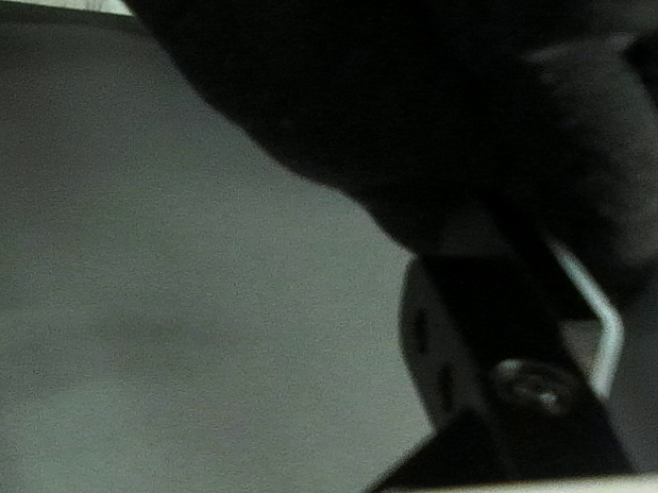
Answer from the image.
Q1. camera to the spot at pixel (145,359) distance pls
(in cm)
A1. 44.5 cm.

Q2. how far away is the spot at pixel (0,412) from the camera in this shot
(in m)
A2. 0.392 m.

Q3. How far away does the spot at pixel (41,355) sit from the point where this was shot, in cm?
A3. 41.9 cm.

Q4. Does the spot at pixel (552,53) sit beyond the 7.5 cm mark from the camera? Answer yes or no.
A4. Yes.

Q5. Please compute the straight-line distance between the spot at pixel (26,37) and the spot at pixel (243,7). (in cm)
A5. 40.8 cm.

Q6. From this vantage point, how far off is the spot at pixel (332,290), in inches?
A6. 21.2 in.

